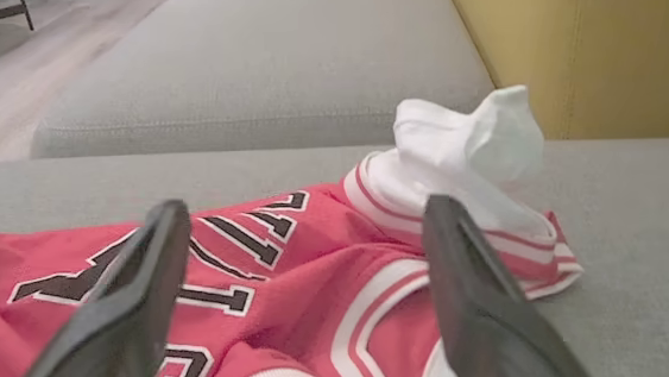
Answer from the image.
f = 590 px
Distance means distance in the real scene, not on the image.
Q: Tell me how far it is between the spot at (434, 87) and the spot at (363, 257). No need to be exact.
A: 400 mm
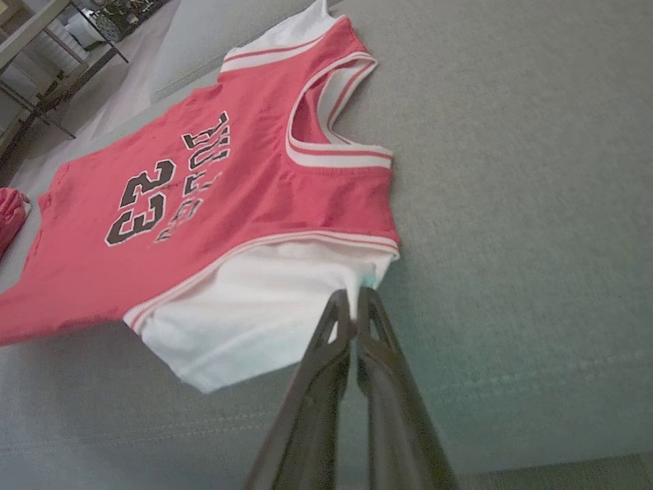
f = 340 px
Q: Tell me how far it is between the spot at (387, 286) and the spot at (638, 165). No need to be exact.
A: 152 mm
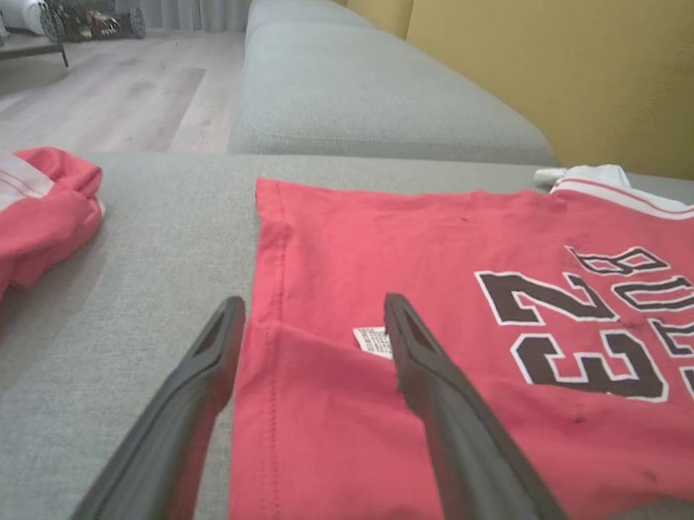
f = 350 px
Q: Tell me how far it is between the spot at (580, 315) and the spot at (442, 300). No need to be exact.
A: 81 mm
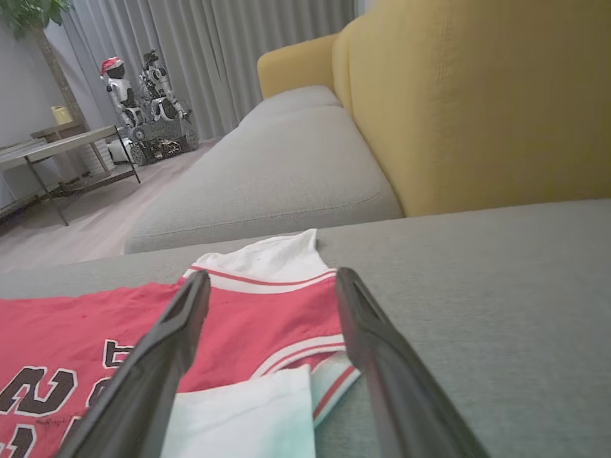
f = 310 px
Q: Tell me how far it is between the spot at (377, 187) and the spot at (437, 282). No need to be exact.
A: 352 mm
